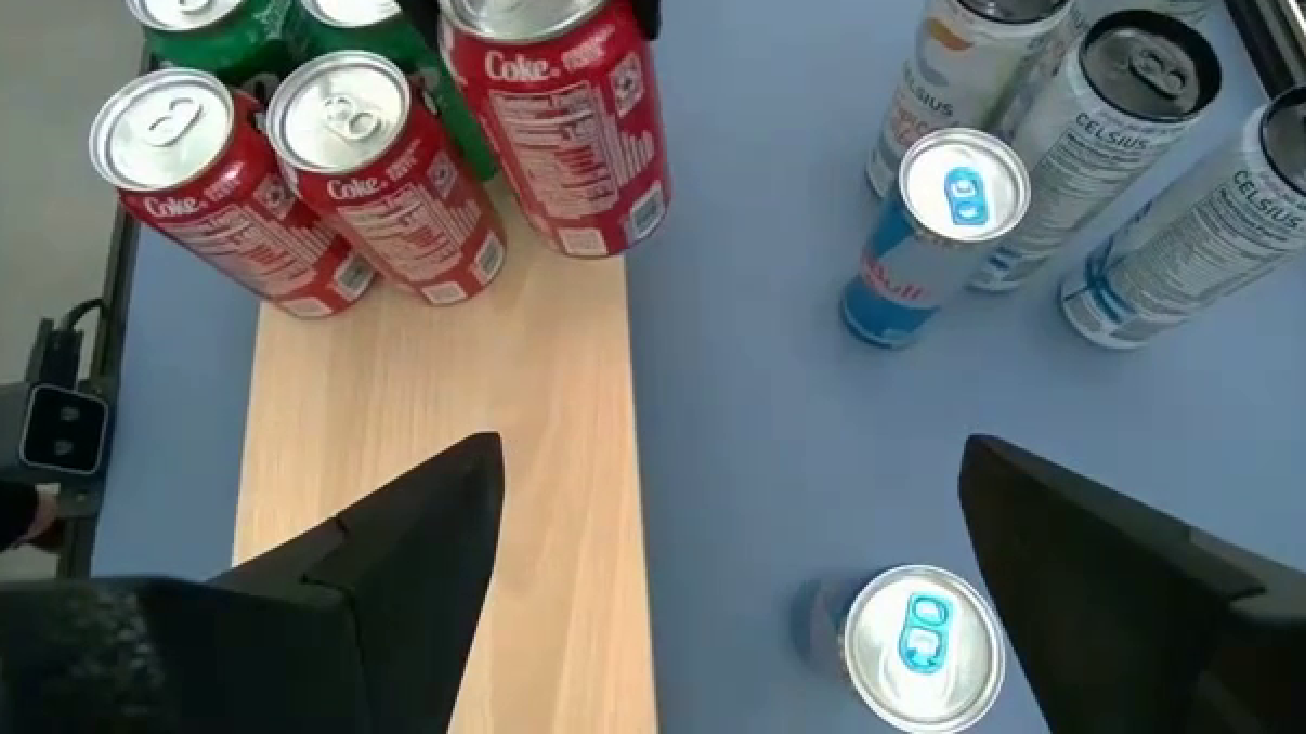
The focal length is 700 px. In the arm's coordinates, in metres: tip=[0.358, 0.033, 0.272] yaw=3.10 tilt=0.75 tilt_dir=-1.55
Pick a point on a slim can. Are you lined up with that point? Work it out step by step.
Slim can: pixel (1131, 92)
Where the gripper would land if it went straight down: (731, 582)
Error right in the picture ≈ 0.158 m
Error up in the picture ≈ 0.169 m
Picture right, in the arm's axes = (cos(yaw), sin(yaw)) = (cos(3.10), sin(3.10)) = (-0.999, 0.042)
Picture up, in the arm's axes = (-sin(yaw), cos(yaw)) = (-0.042, -0.999)
Move = error right × picture right + error up × picture up = 0.158 × (-0.999, 0.042) + 0.169 × (-0.042, -0.999) = (-0.165, -0.162) m
Target = tip + move = (0.358, 0.033) + (-0.165, -0.162) = (0.193, -0.129) m
Length of the move = √((-0.165)² + (-0.162)²) = 0.231 m
Lined up (within 0.02 m)? 0.231 ≥ 0.02, so no
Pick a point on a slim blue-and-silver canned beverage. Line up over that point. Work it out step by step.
Slim blue-and-silver canned beverage: pixel (958, 200)
Where the gripper would land if it went straight down: (731, 582)
Error right in the picture ≈ 0.093 m
Error up in the picture ≈ 0.136 m
Picture right, in the arm's axes = (cos(yaw), sin(yaw)) = (cos(3.10), sin(3.10)) = (-0.999, 0.042)
Picture up, in the arm's axes = (-sin(yaw), cos(yaw)) = (-0.042, -0.999)
Move = error right × picture right + error up × picture up = 0.093 × (-0.999, 0.042) + 0.136 × (-0.042, -0.999) = (-0.099, -0.132) m
Target = tip + move = (0.358, 0.033) + (-0.099, -0.132) = (0.259, -0.099) m
Length of the move = √((-0.099)² + (-0.132)²) = 0.165 m
Lined up already (within 0.02 m)? 0.165 ≥ 0.02, so no
